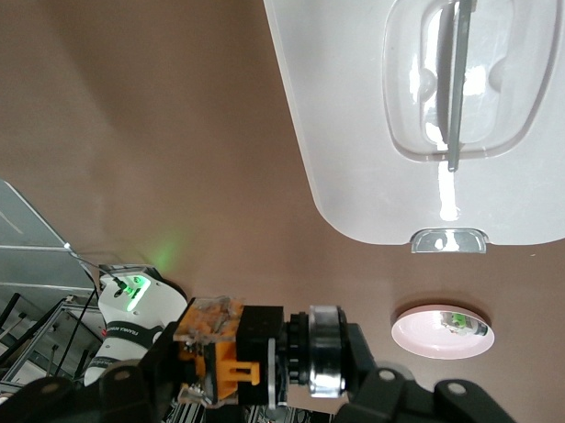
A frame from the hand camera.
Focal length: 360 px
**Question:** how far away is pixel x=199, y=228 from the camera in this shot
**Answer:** 64.6cm

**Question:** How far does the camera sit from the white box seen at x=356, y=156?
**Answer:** 28.4cm

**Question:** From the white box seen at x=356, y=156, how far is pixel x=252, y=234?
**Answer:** 36.7cm

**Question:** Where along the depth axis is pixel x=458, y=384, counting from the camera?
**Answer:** 10.3cm

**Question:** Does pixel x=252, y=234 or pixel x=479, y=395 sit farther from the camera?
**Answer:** pixel x=252, y=234

